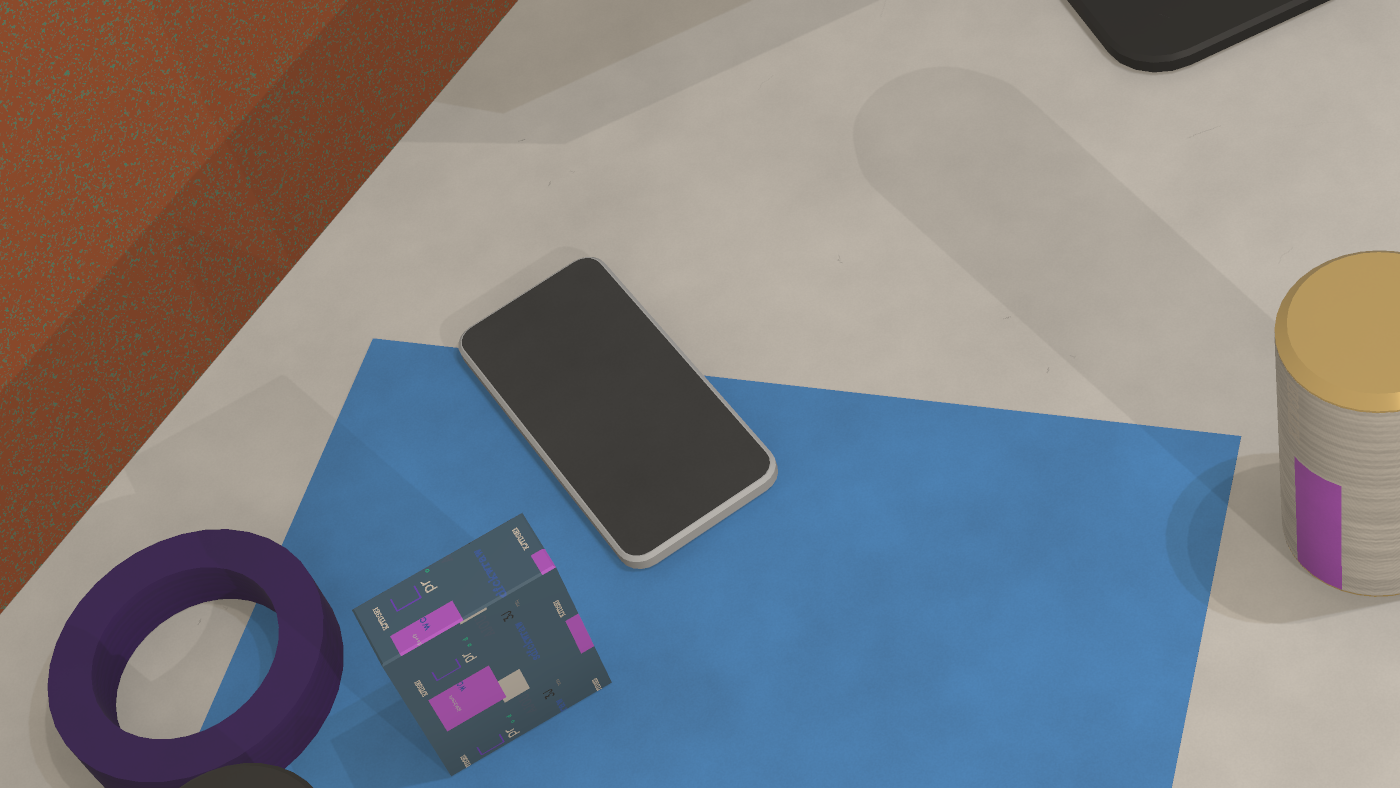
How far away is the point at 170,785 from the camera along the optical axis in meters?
0.90

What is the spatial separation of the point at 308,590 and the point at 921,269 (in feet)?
0.92

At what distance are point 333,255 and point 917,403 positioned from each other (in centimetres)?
28.2

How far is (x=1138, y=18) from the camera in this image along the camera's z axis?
104.2 centimetres

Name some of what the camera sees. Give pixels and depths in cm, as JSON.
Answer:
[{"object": "box", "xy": [483, 644], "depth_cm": 85.6}, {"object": "phone", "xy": [617, 412], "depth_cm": 97.7}]

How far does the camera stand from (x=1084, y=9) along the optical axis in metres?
1.05

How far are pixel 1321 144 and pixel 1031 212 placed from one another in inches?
4.76

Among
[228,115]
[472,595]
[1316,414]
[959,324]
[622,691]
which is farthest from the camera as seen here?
[228,115]

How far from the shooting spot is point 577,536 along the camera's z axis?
3.133 feet

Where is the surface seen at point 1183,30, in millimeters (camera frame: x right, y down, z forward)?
(206, -155, 1032)

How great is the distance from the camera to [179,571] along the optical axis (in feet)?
3.14

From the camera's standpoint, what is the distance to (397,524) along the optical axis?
3.206 feet

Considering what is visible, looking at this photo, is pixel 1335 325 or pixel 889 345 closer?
pixel 1335 325

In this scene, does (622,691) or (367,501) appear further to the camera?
(367,501)

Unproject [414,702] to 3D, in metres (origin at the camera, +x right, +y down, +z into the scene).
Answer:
(-0.101, 0.110, 0.860)

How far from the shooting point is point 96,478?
4.024ft

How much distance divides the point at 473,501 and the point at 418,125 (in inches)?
8.57

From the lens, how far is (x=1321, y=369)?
2.562 ft
